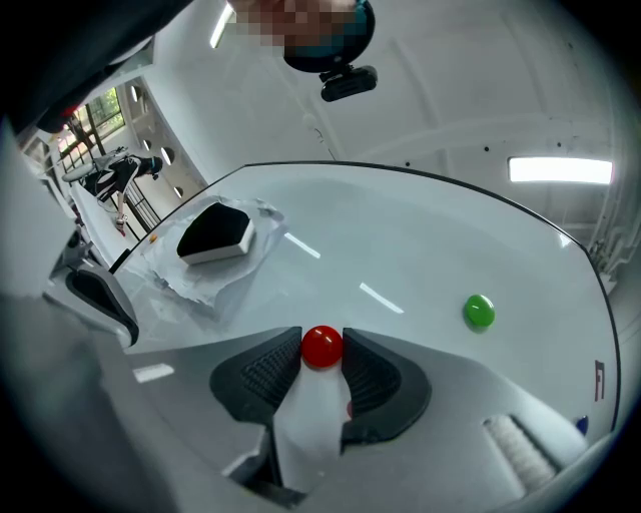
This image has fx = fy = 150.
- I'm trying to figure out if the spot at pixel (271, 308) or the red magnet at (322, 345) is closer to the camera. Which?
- The red magnet at (322, 345)
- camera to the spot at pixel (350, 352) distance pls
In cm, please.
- 9.0 centimeters
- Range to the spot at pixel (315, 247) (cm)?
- 17.2 centimeters
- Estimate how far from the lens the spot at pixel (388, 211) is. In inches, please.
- 7.8 inches
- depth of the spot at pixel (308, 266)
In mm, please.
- 156 millimeters
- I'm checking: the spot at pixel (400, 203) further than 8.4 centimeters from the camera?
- Yes
